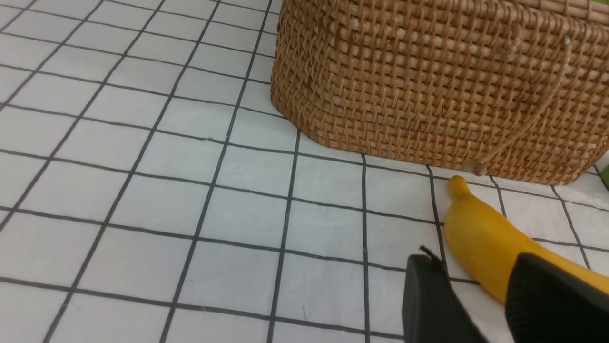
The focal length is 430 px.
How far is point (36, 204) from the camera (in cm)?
23.1
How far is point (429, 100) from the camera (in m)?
0.267
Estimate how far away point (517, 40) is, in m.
0.237
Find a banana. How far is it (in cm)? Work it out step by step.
Position in the image: (480, 243)
Edge pixels: (490, 294), (528, 237)
Apparent size = √((528 − 490)² + (294 − 237)²) = 69 px
Real size ≈ 3.7 cm
Distance from the camera = focal length × real size ÷ apparent size = 430 × 3.7 ÷ 69 = 23.1 cm
